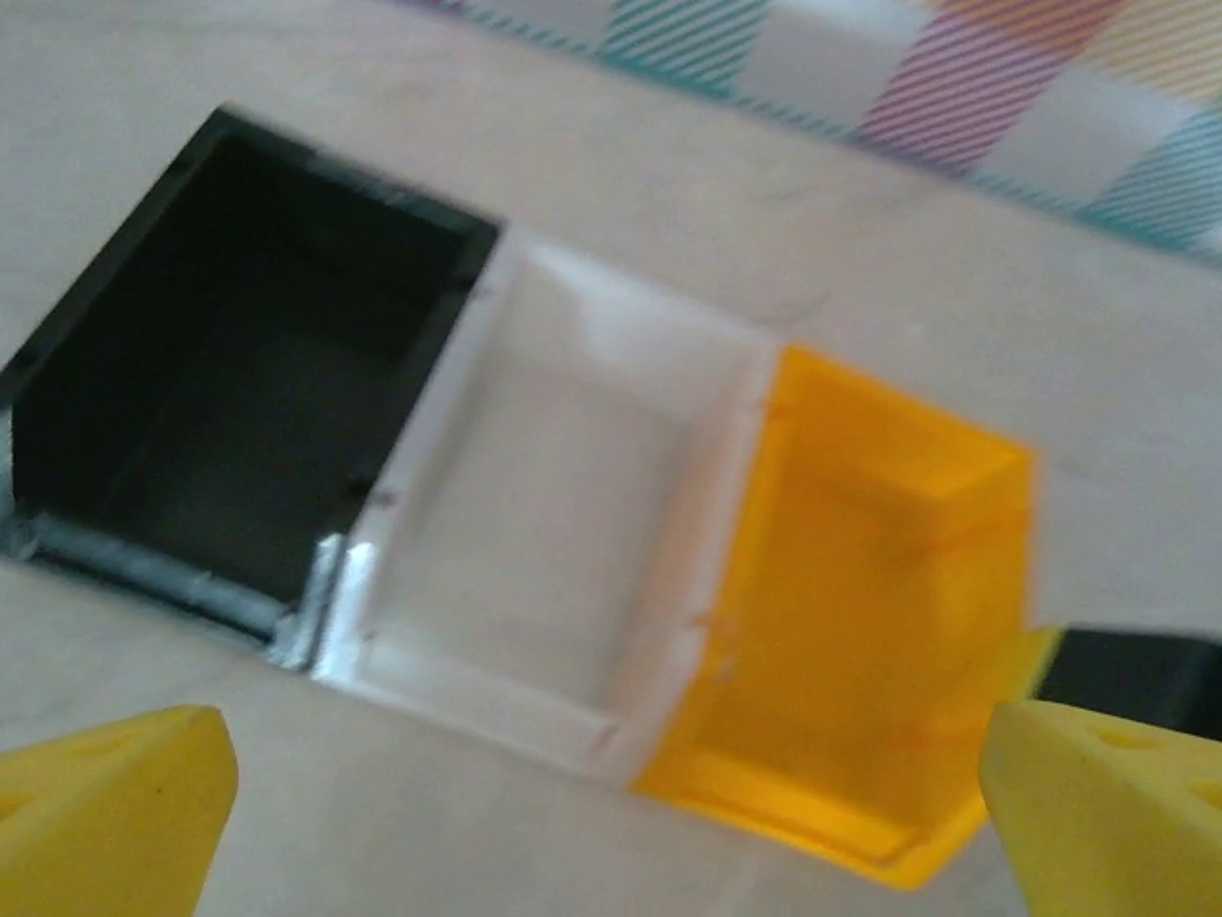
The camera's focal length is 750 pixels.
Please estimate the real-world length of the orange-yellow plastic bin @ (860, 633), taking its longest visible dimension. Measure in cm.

roughly 18.3 cm

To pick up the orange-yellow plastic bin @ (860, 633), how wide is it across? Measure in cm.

roughly 9.7 cm

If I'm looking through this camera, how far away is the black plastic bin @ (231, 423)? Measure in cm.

roughly 32.2 cm

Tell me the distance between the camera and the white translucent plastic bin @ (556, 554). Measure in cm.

roughly 33.2 cm

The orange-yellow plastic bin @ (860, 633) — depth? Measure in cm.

roughly 35.1 cm

